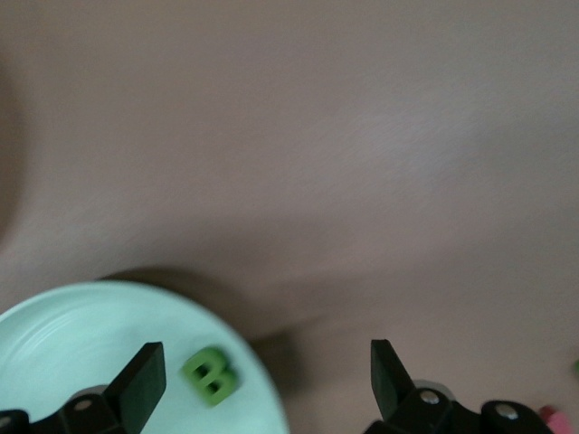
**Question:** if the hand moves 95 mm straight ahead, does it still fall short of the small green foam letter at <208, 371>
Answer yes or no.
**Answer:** no

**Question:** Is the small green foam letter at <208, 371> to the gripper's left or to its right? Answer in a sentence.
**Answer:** With respect to the fingers, the small green foam letter at <208, 371> is located on the left.

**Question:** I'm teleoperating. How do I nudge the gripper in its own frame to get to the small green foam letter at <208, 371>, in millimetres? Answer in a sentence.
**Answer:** In the gripper frame, the offset from the fingertips to the small green foam letter at <208, 371> is 38 mm to the left, 35 mm down and 39 mm forward.

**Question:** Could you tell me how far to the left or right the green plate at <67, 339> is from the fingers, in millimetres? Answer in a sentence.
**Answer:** The left/right displacement of the green plate at <67, 339> relative to the tool tip is 125 mm to the left.

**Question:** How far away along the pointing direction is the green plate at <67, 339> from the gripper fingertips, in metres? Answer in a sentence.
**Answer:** The along-axis distance from the fingertips to the green plate at <67, 339> works out to 0.047 m.

